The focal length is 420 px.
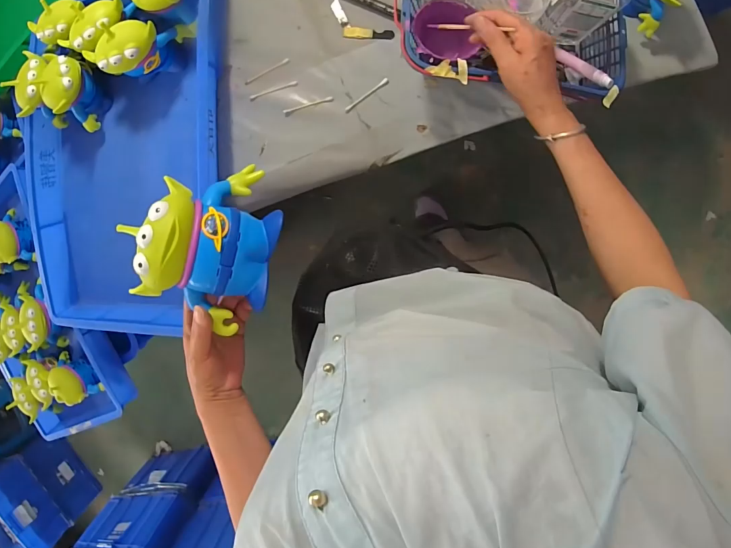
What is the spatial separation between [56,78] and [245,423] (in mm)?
542

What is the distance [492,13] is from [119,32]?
0.45m

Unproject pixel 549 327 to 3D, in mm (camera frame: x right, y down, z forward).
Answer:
(149, 43, 313)

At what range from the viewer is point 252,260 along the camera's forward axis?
366mm

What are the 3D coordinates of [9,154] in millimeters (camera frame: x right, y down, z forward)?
(-823, -281, 670)

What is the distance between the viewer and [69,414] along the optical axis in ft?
2.64

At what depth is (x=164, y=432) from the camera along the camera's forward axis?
1723 mm

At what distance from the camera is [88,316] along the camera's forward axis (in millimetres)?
593

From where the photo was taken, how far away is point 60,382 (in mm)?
636

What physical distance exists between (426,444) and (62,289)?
2.387 feet

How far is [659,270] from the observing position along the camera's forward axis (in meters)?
0.32

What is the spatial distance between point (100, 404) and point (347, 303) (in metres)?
0.69

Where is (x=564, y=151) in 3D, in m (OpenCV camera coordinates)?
(0.184, -0.115, 0.347)

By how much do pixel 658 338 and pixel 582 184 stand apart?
0.609ft

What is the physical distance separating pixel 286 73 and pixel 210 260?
32.4cm

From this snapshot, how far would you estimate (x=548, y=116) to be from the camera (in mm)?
340

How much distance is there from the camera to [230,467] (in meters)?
0.40

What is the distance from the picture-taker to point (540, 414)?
0.17 metres
